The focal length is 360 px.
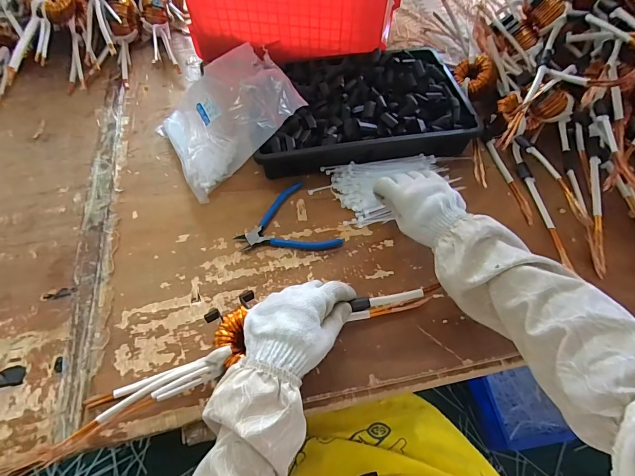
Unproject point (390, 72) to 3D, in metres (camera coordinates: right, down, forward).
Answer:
(0.134, -0.302, 0.665)

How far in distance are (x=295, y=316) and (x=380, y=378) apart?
0.143 metres

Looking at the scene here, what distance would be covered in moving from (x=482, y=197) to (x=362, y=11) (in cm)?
38.7

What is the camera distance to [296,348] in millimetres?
354

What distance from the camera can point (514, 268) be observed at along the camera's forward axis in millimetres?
380

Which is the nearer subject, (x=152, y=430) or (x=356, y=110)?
(x=152, y=430)

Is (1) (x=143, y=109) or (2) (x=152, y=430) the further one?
(1) (x=143, y=109)

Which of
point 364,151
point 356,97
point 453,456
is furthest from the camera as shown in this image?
point 356,97

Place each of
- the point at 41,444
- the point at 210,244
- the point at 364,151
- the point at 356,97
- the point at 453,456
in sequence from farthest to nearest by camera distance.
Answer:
1. the point at 356,97
2. the point at 364,151
3. the point at 210,244
4. the point at 453,456
5. the point at 41,444

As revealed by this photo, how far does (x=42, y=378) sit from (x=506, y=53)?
0.836 meters

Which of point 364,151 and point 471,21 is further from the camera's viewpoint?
point 471,21

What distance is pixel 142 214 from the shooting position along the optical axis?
55.4 centimetres

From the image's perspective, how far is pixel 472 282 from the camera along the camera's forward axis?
397mm

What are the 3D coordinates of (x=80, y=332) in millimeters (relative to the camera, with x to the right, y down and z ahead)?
(-293, 116, 448)

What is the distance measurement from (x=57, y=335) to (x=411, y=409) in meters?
0.457

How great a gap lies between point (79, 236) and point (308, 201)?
13.27 inches

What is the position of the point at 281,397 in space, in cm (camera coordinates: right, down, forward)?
(-3.3, 14.3, 32.7)

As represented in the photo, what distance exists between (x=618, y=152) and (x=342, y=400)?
0.521 metres

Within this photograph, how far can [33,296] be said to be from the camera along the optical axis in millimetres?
474

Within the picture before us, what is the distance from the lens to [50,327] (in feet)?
1.479

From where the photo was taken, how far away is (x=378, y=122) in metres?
0.593

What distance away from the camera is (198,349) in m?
0.444

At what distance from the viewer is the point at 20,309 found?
18.34 inches
